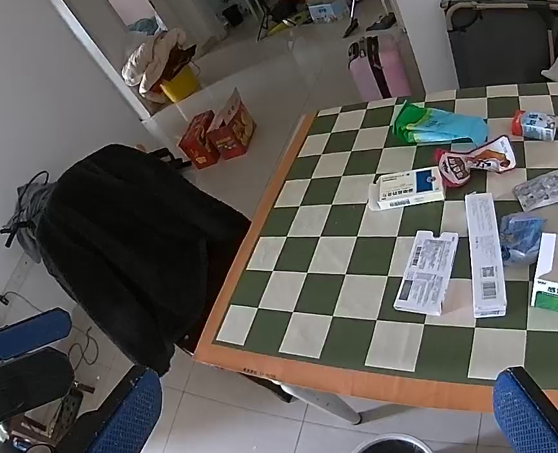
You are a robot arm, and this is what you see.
**Question:** Could you figure out which of point <64, 81> and point <293, 289> is farther away?
**Answer:** point <64, 81>

**Question:** Is point <347, 204> located more distant from the camera compared to the flat white carton at <427, 272>? Answer yes or no.
**Answer:** yes

**Question:** I wonder if the green-and-cream checkered table at <330, 333> is further away from the camera than point <512, 110>. Answer yes or no.
**Answer:** no

**Question:** At which pixel can you see the red wrapper, and how far away, in mm?
**Answer:** <474, 162>, 661 mm

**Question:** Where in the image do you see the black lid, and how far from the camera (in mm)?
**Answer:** black lid not visible

